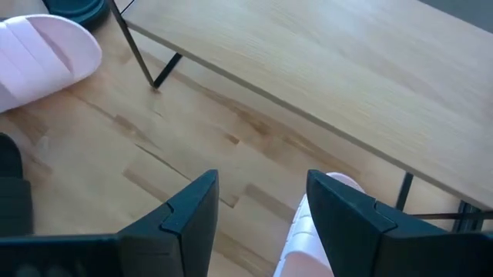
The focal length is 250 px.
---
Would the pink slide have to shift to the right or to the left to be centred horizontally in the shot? right
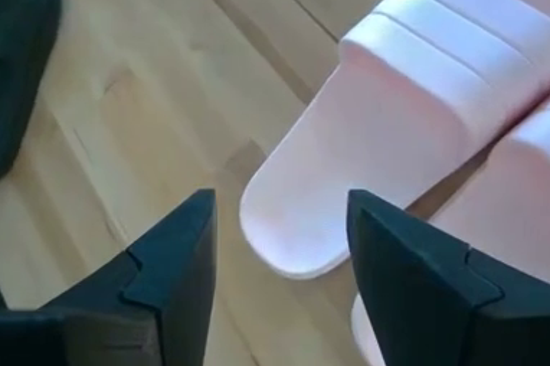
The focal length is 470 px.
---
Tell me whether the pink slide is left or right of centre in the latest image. right
